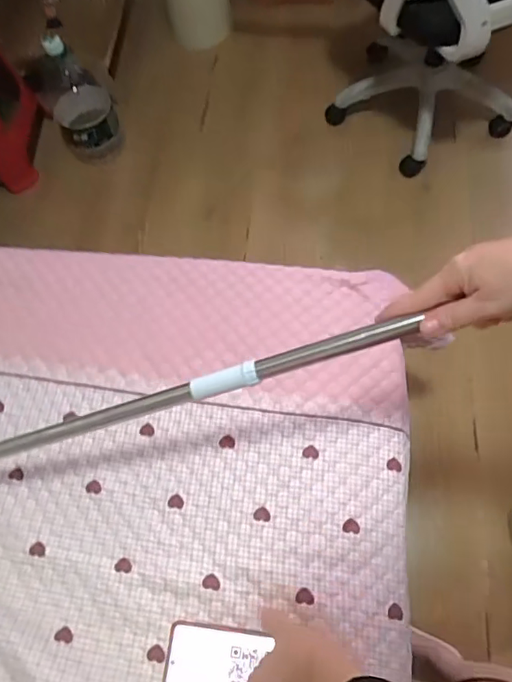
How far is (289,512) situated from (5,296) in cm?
50.7

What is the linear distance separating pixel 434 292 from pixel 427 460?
3.181ft

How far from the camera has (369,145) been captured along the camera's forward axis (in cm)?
157.8

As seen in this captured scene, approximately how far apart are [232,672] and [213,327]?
400 millimetres

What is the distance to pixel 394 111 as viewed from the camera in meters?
1.618

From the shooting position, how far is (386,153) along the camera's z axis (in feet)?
5.134

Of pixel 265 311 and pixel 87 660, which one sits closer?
pixel 87 660

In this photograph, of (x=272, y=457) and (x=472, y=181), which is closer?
(x=272, y=457)

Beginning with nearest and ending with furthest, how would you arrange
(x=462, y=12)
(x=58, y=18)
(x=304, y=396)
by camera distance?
(x=304, y=396) < (x=462, y=12) < (x=58, y=18)

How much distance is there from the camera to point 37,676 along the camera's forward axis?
52.7 cm

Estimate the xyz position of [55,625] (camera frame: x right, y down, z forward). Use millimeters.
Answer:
(-219, 311, 565)

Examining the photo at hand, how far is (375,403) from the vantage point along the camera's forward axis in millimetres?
666

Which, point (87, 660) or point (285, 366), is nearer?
point (285, 366)

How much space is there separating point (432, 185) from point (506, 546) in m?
1.004

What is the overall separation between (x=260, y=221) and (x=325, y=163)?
26.5cm

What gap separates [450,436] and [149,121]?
3.998ft

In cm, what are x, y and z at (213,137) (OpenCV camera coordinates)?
(-12.4, -59.6, 151.6)

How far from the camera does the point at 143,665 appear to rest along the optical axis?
1.802ft

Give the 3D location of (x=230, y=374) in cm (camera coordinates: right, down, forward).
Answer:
(-2.3, 3.0, 47.3)

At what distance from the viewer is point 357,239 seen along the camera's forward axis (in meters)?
1.578

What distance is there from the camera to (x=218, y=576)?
57.3 cm

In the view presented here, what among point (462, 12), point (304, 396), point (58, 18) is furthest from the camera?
point (58, 18)

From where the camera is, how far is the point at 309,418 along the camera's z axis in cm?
64.8
